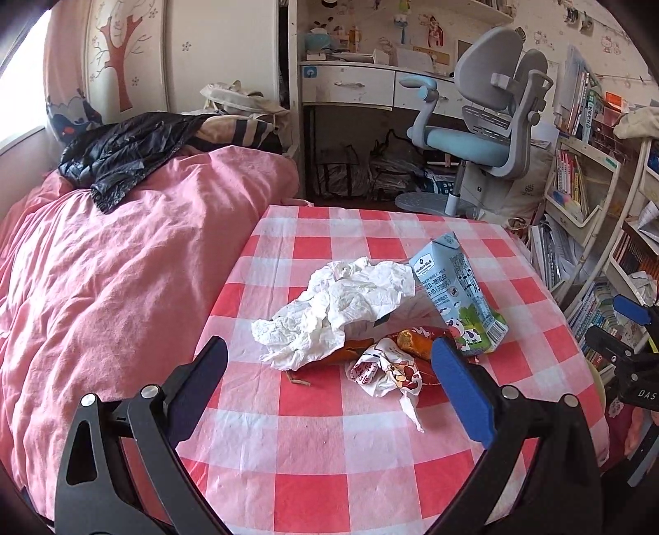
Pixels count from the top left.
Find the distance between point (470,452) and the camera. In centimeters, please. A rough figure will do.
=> around 16 cm
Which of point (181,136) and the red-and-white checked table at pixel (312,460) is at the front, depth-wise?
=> the red-and-white checked table at pixel (312,460)
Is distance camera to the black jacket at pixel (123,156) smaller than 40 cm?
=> no
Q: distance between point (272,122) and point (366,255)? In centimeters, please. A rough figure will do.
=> around 77 cm
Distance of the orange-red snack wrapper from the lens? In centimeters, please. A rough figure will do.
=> around 21 cm
